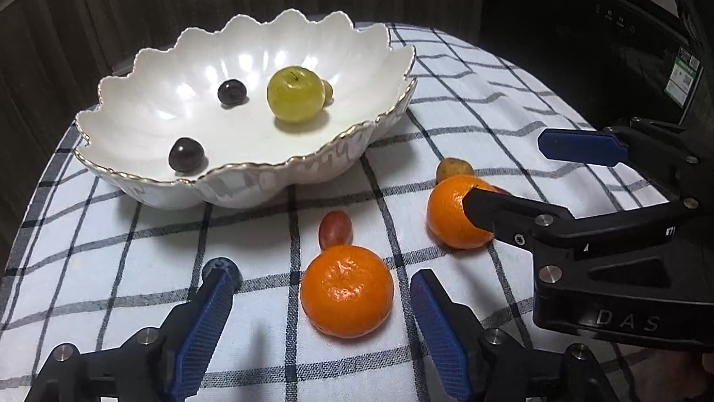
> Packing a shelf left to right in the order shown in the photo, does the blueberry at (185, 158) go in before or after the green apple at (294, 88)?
Before
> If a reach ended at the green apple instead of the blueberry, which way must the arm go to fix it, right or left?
Left
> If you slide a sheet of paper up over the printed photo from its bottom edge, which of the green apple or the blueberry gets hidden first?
The blueberry
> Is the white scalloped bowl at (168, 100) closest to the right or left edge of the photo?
Left
